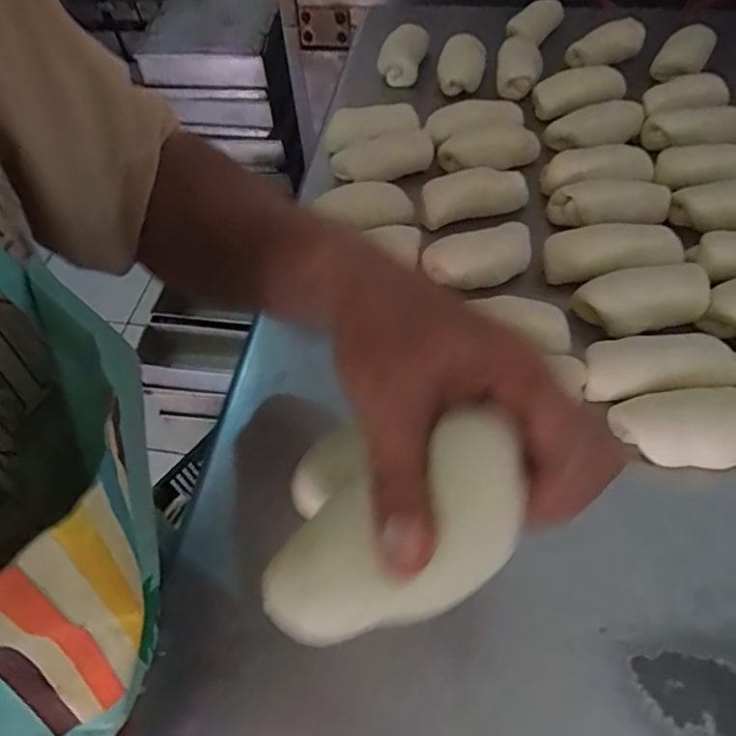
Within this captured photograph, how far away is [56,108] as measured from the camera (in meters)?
0.261

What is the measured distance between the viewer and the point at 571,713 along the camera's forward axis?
339 mm

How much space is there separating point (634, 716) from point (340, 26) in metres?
1.362

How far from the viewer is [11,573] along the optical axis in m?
0.155

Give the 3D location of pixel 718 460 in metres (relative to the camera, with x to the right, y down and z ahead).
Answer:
(0.265, 0.070, 0.423)

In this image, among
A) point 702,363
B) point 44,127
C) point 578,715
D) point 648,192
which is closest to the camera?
point 44,127

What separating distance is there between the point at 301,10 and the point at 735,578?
132.3 centimetres

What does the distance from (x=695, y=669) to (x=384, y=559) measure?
0.287 metres

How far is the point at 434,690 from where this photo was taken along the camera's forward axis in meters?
0.354

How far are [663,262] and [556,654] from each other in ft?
1.162

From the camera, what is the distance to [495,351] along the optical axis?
0.207 meters

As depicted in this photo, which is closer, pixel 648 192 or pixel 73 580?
pixel 73 580

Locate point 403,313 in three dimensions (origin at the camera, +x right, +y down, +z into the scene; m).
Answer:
(0.014, -0.021, 0.219)

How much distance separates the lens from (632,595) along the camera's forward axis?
1.234ft

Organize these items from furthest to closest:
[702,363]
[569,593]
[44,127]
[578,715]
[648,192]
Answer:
[648,192] → [702,363] → [569,593] → [578,715] → [44,127]

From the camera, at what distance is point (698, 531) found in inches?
15.81

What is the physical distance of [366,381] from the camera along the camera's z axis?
207 mm

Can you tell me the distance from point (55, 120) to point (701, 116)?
0.707 metres

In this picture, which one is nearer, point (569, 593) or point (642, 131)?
point (569, 593)

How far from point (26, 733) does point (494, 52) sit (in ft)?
2.842

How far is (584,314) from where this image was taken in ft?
1.644

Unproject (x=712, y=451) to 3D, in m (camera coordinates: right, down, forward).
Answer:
(0.261, 0.063, 0.423)

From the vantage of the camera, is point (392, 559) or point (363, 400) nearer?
point (392, 559)
